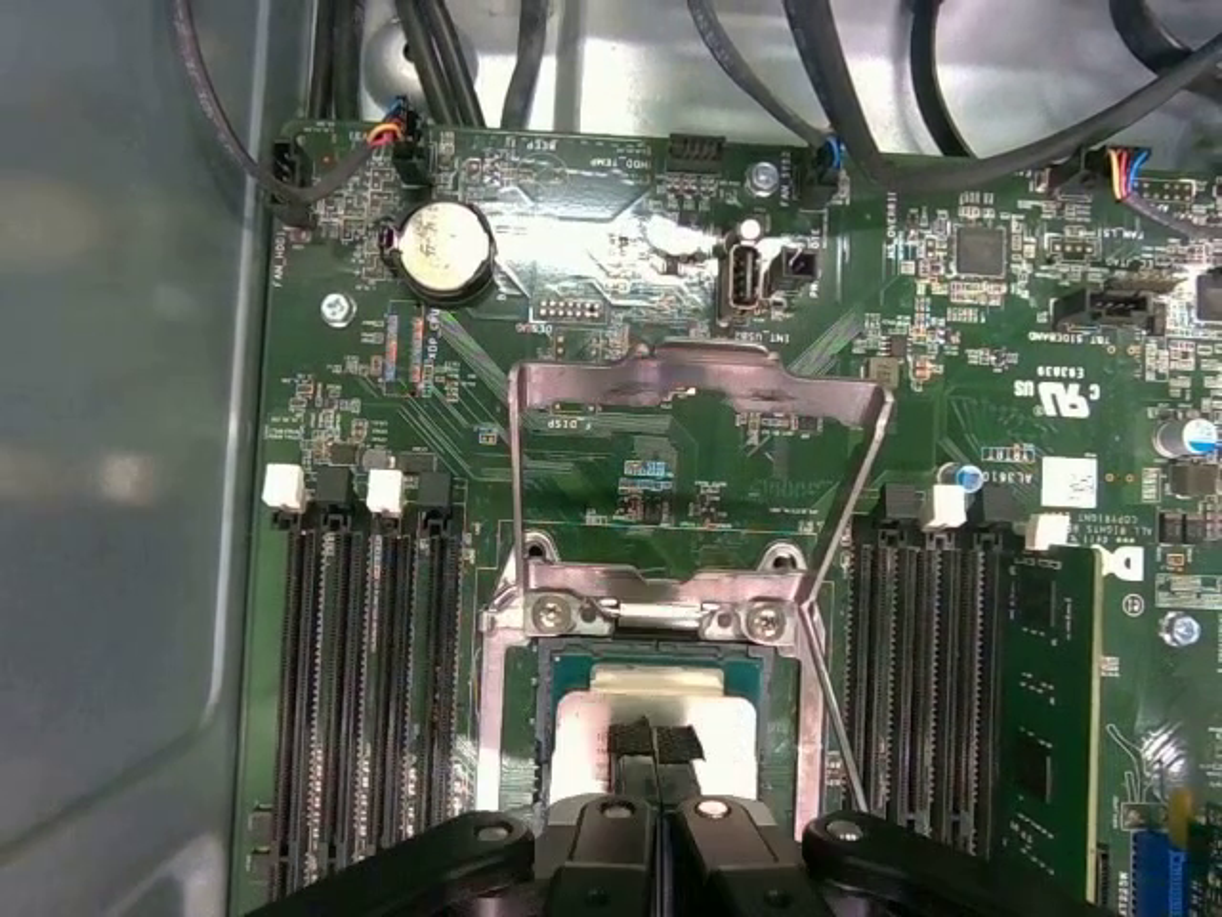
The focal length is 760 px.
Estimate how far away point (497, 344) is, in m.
0.173
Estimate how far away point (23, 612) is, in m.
0.105
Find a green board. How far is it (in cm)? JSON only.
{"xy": [927, 300], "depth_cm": 17.7}
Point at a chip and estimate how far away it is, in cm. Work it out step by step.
Pixel: (978, 243)
Edge pixels: (955, 251), (1005, 251)
Apparent span = 1005 - 955 = 50 px
True span ~ 1.2 cm
Depth = focal length * true span / apparent span = 760 * 1.2 / 50 = 18.2 cm
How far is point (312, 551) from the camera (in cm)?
16.6
